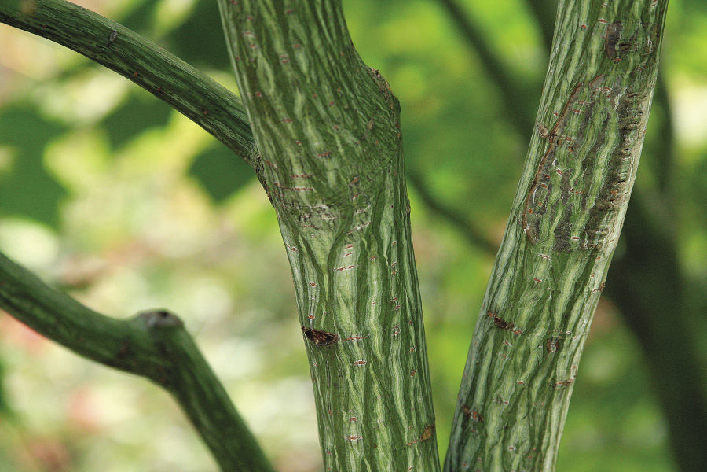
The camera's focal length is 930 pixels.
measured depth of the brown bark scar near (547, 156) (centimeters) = 38
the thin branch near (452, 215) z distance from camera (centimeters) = 72
